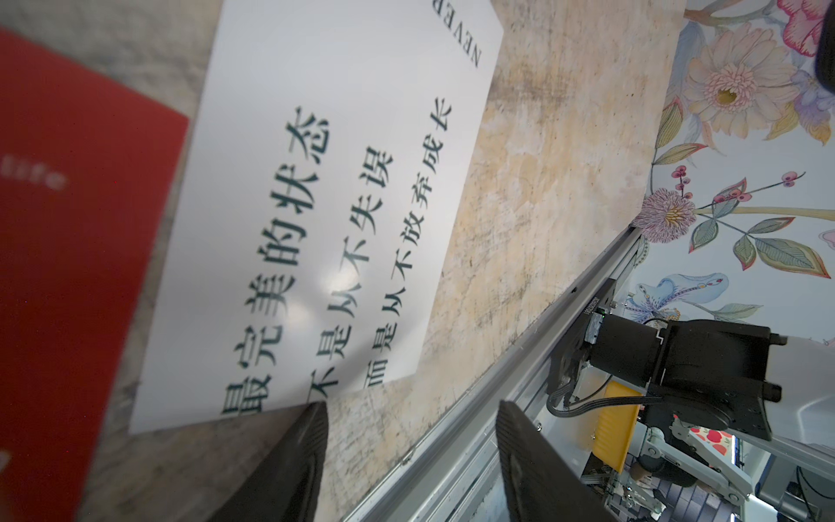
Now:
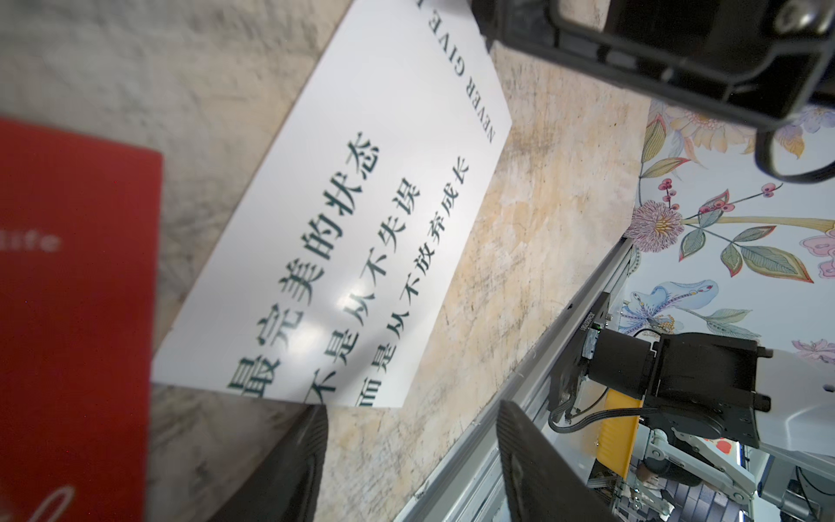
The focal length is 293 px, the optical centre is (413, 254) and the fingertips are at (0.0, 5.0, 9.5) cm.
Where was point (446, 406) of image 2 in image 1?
[438, 368]
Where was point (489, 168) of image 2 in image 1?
[478, 100]
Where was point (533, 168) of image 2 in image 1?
[544, 120]
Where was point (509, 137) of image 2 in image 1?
[515, 71]
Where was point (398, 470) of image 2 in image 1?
[381, 430]
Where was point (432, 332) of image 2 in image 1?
[434, 296]
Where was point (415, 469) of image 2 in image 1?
[401, 432]
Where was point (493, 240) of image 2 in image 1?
[497, 190]
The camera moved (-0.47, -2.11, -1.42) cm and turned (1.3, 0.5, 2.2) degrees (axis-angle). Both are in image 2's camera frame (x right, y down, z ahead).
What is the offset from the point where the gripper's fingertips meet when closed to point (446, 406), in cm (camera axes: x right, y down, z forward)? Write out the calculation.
In image 1: (438, 368)
Lens distortion: small, but non-square pixels can throw off triangulation
Depth ≈ 15.9 cm
Right of the camera ≈ 1.8 cm
Down from the camera ≈ 7.7 cm
From the fingertips = (right, down, depth) - fingertips = (1.8, 7.7, 15.9) - (0.0, 5.0, 9.5) = (1.8, 2.7, 6.4) cm
Between the fingers? no
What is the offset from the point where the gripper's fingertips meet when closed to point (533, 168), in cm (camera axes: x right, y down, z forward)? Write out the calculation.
In image 1: (544, 120)
Lens distortion: small
Corrected for the turn = (544, 120) rotated by (-1.3, -0.5, -2.2) degrees = (535, 124)
Shift in y = 124 - 168 = -44 px
Pixels from centre = 124 - 254 = -130 px
Depth = (focal length × move down - pixels from centre × move ahead) / shift = (293 × (-2.11) - (-130) × (-1.42)) / (-44) = (-618.23 - 184.6) / (-44) = -802.83 / (-44) = 18.2 cm
Right of the camera ≈ 7.5 cm
Down from the camera ≈ -5.0 cm
From the fingertips = (right, down, depth) - fingertips = (7.5, -5.0, 18.2) - (0.0, 5.0, 9.5) = (7.5, -10.0, 8.7) cm
Between the fingers? no
